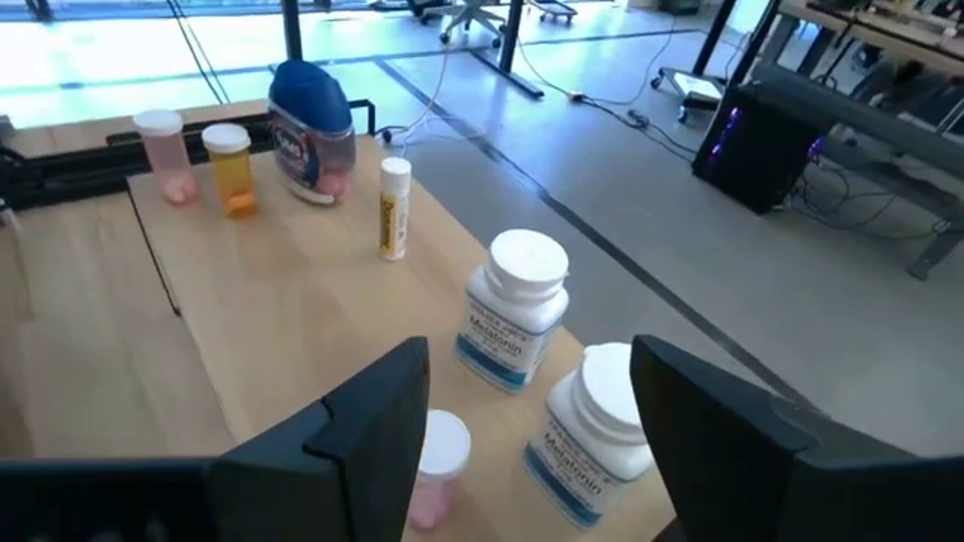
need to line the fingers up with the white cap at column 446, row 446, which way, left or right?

left

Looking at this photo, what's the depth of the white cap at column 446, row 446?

~183 millimetres

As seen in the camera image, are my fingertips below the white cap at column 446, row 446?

no

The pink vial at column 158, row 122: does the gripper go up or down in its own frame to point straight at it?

up

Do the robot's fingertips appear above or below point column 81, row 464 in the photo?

above

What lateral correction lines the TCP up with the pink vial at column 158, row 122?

left by 226 millimetres

